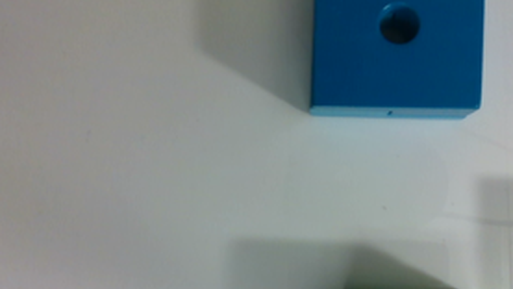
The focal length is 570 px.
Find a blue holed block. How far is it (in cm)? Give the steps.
Location: (399, 52)
Edges: (314, 52), (483, 54)
Apparent size = √((483 − 314)² + (54 − 52)²) = 169 px
Real size ≈ 7.0 cm
Depth = focal length × real size / apparent size = 570 × 7.0 / 169 = 23.6 cm
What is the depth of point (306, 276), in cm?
26.6
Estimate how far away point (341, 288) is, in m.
0.266
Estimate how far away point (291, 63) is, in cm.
26.6
